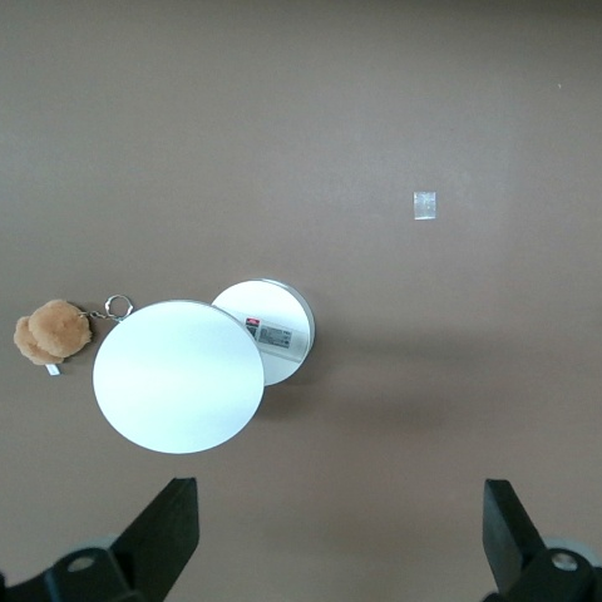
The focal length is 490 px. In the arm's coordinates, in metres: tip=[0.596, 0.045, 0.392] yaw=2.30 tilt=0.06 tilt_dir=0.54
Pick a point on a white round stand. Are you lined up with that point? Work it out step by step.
White round stand: at (272, 310)
Where the gripper would land: (368, 307)
Offset right in the picture ≈ -0.103 m
Offset up in the picture ≈ 0.003 m
Picture right, in the arm's axes = (cos(yaw), sin(yaw)) = (cos(2.30), sin(2.30)) = (-0.666, 0.746)
Picture up, in the arm's axes = (-sin(yaw), cos(yaw)) = (-0.746, -0.666)
Move = offset right * picture right + offset up * picture up = -0.103 * (-0.666, 0.746) + 0.003 * (-0.746, -0.666) = (0.066, -0.079) m
Target = tip + move = (0.596, 0.045) + (0.066, -0.079) = (0.662, -0.034) m
Distance to move = sqrt(0.066^2 + (-0.079)^2) = 0.103 m
Lined up (within 0.02 m)? 0.103 >= 0.02, so no
